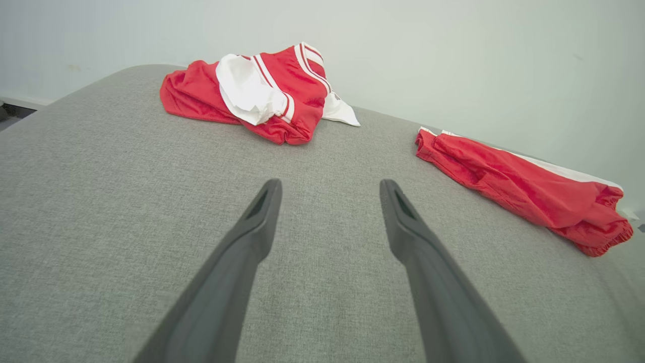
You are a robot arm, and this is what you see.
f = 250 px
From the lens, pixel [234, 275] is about 6.4cm away.
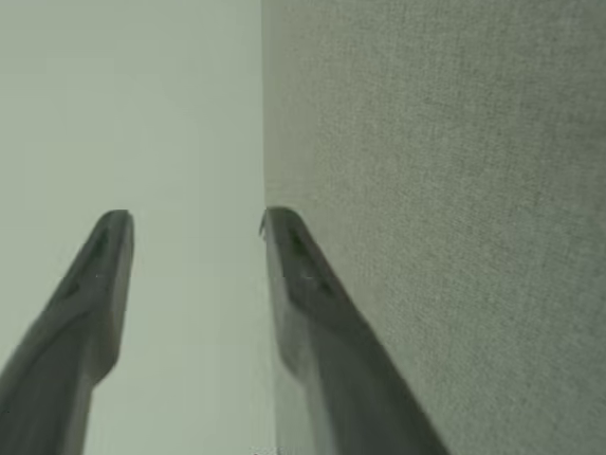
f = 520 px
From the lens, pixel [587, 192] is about 15.4cm away.
